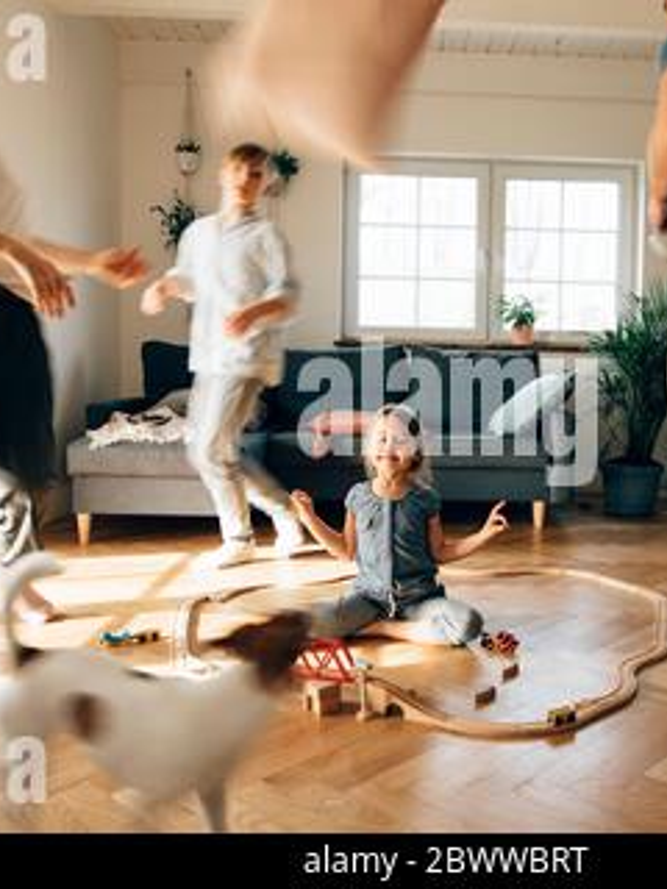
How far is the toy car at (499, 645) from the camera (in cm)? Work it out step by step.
Opposite edges: (480, 638), (519, 647)
Physical size ≈ 9.5 cm
Apparent size = √((519 - 480)² + (647 - 638)²) = 40 px
Focal length ≈ 900 px
Distance = focal length × physical size / apparent size = 900 × 9.5 / 40 = 213.8 cm
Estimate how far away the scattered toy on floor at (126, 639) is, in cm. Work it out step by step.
Opposite edges: (99, 640), (160, 634)
Physical size ≈ 14.2 cm
Apparent size = √((160 - 99)² + (640 - 634)²) = 61 px
Distance = focal length × physical size / apparent size = 900 × 14.2 / 61 = 209.5 cm
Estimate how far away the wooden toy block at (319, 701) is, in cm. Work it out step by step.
Opposite edges: (302, 699), (342, 699)
Physical size ≈ 7.5 cm
Apparent size = 342 - 302 = 40 px
Distance = focal length × physical size / apparent size = 900 × 7.5 / 40 = 168.8 cm
